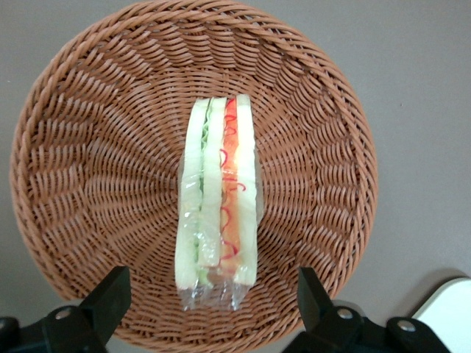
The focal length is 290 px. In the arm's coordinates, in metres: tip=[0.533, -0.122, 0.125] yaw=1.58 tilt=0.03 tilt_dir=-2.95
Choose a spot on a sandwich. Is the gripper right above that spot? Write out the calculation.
Sandwich: at (218, 195)
Going straight down, the gripper lands at: (216, 271)
Gap right in the image ≈ 0.001 m
Gap up in the image ≈ 0.041 m
Image right, in the arm's axes = (cos(yaw), sin(yaw)) = (cos(1.58), sin(1.58)) = (-0.009, 1.000)
Image up, in the arm's axes = (-sin(yaw), cos(yaw)) = (-1.000, -0.009)
Move = gap right · image right + gap up · image up = 0.001 · (-0.009, 1.000) + 0.041 · (-1.000, -0.009) = (-0.041, 0.001) m
Goal = tip + move = (0.533, -0.122) + (-0.041, 0.001) = (0.492, -0.121) m
Length of the move = √((-0.041)² + 0.001²) = 0.041 m
Lined up (within 0.02 m)? 0.041 ≥ 0.02, so no
